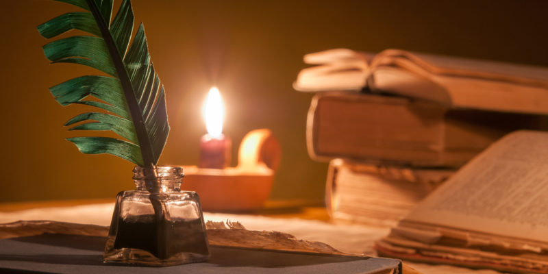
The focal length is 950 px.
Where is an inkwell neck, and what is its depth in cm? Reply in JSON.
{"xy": [158, 179], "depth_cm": 54.7}
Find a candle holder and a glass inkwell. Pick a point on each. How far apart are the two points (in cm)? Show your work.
Candle holder: at (238, 177), depth ≈ 90.6 cm
Glass inkwell: at (157, 221), depth ≈ 53.6 cm
Difference in the image plane ≈ 3.3 cm
Depth difference = 90.6 - 53.6 = 37.0 cm
Total distance = √(difference in the image plane² + depth difference²) = √(3.3² + 37.0²) = 37.1 cm
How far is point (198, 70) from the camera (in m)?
1.179
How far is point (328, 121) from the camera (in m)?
0.857
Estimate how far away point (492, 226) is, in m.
0.650
